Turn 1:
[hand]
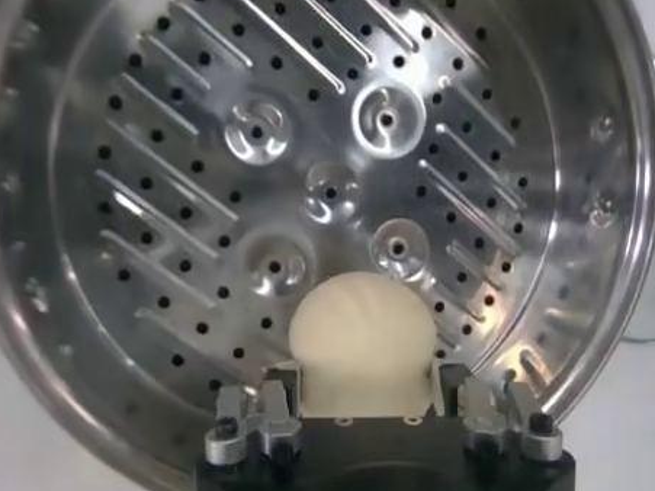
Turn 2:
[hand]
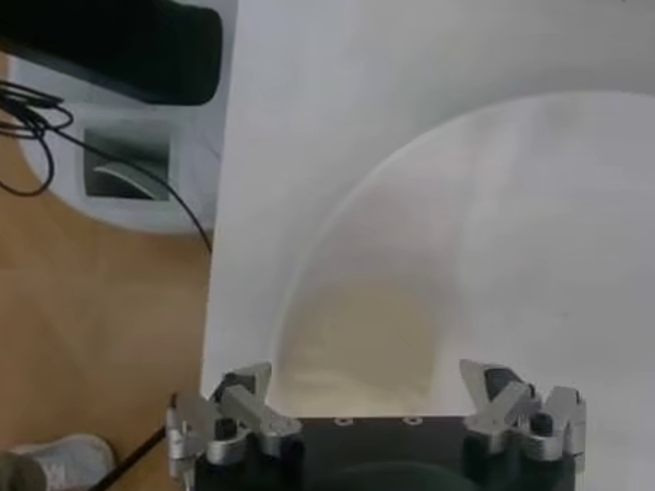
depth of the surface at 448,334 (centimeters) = 25.4
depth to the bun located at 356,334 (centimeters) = 25.8
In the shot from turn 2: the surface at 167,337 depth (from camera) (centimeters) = 111.5
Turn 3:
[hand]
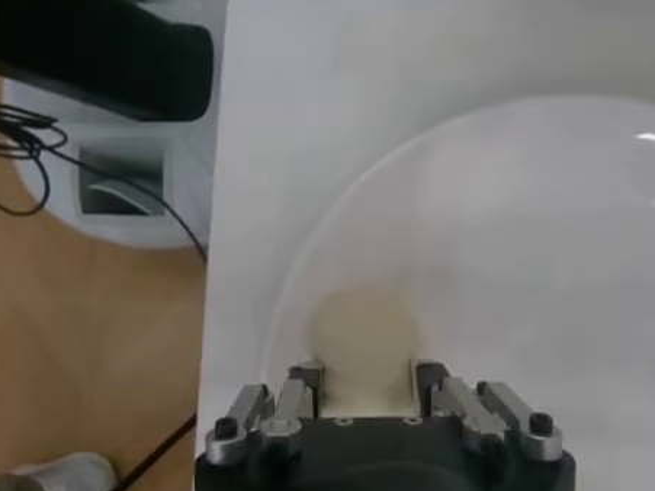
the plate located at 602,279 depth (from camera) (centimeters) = 24.6
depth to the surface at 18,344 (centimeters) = 120.2
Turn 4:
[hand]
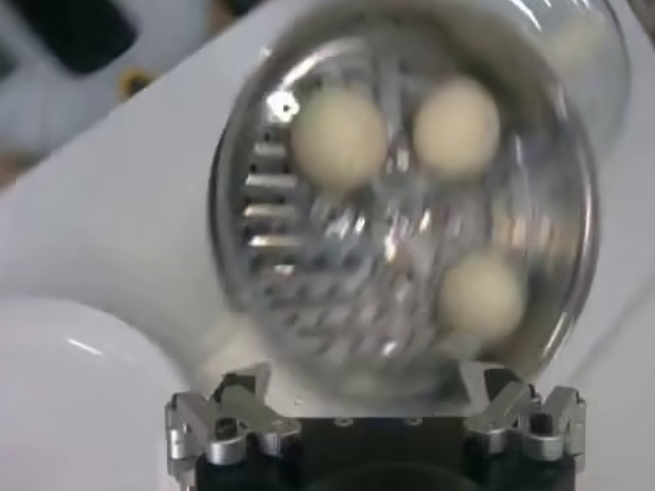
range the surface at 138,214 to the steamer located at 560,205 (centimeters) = 38.7
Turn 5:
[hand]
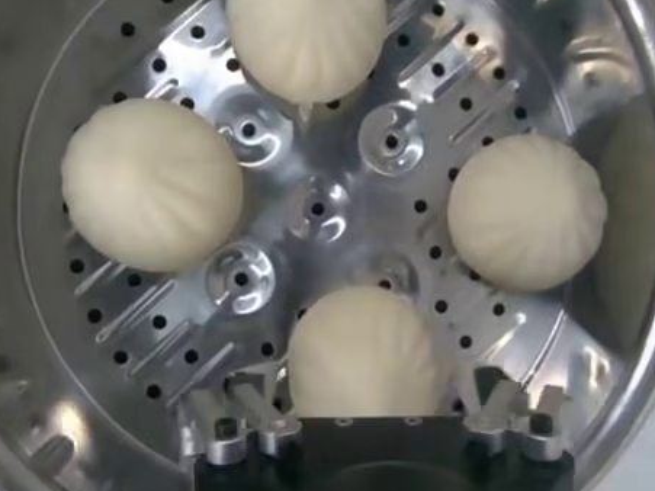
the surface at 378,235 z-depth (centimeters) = 23.7
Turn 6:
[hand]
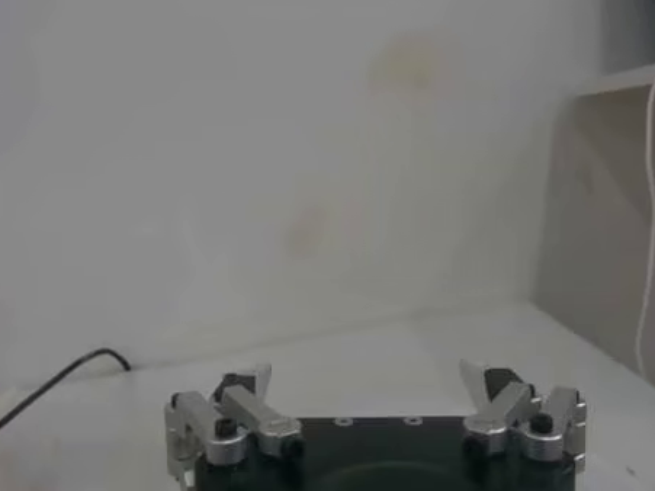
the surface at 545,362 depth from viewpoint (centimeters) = 44.9
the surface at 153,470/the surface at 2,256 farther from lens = surface at 2,256
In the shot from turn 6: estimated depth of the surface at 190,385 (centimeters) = 52.8
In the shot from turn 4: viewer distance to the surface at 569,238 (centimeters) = 38.4
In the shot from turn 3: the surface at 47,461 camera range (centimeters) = 116.6
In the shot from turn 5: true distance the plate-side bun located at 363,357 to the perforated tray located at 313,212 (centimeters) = 7.3
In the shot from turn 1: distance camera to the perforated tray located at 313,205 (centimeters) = 26.2
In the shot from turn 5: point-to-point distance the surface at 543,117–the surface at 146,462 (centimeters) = 24.5
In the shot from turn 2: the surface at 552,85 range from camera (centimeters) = 25.6
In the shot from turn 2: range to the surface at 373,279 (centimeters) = 25.5
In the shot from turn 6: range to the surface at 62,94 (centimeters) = 52.8
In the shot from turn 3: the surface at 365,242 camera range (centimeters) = 26.0
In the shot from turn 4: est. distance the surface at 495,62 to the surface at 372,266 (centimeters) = 19.2
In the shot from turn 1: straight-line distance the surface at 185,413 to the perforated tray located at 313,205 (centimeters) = 12.5
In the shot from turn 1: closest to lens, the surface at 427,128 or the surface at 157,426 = surface at 157,426
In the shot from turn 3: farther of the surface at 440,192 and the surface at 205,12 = surface at 205,12
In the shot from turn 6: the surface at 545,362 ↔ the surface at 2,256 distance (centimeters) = 60.1
